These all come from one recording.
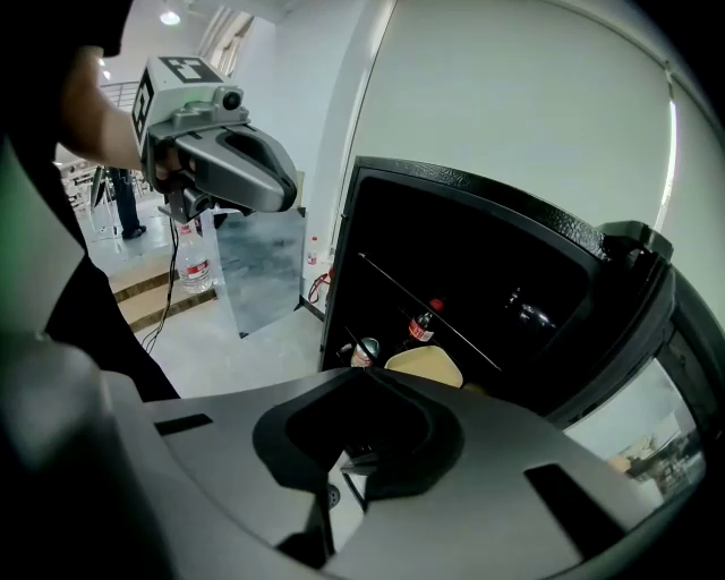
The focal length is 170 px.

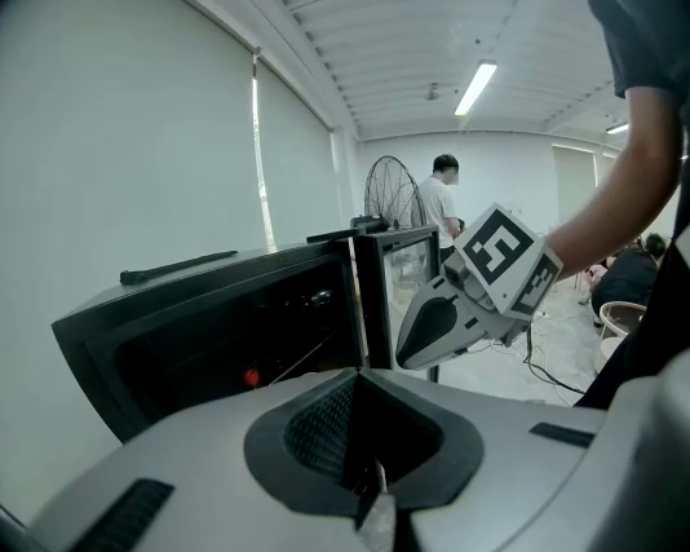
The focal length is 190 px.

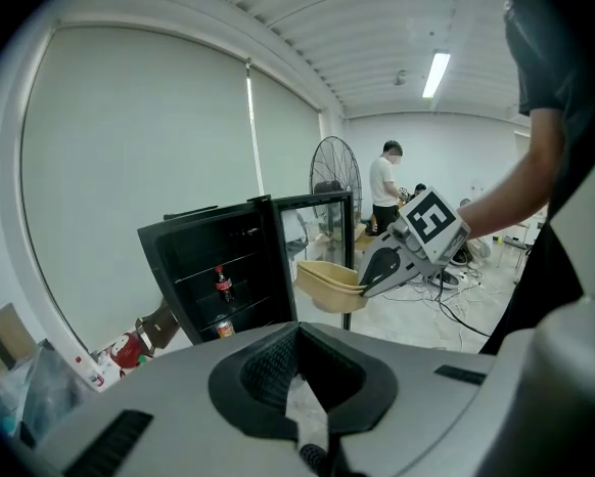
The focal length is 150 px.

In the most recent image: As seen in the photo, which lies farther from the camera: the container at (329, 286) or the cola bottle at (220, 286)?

It would be the cola bottle.

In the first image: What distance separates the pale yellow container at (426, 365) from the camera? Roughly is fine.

Approximately 38 centimeters.

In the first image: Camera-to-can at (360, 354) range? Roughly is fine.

Roughly 43 centimeters.

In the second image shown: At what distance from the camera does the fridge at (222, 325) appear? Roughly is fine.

41 centimeters, roughly.

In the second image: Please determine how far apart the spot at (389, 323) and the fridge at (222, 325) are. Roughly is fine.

Straight line: 38 centimeters.

